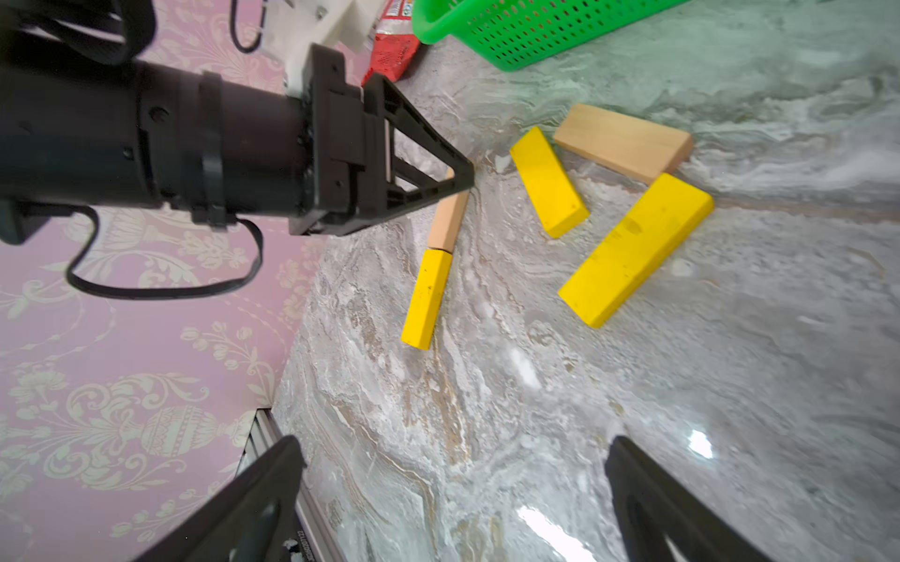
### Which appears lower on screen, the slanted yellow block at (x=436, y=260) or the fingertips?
In the picture, the fingertips appear lower than the slanted yellow block at (x=436, y=260).

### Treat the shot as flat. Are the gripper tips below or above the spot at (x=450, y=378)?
The gripper tips appear below the spot at (x=450, y=378) in the shot.

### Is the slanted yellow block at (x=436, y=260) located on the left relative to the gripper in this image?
Yes

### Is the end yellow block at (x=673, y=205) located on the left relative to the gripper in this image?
No

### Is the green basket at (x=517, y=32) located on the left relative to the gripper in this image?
No

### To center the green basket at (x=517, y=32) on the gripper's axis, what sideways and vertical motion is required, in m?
The alignment correction needed for the green basket at (x=517, y=32) in the tool frame is 0.053 metres to the right and 0.139 metres up.

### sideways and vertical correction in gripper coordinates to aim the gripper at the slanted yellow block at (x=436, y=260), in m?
Move the gripper 0.016 metres to the left and 0.039 metres down.

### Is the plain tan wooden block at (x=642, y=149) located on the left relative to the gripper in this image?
No

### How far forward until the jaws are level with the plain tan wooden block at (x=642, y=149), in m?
I'd say 0.147 metres.

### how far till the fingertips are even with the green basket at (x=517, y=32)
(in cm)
The green basket at (x=517, y=32): 25.5 centimetres.

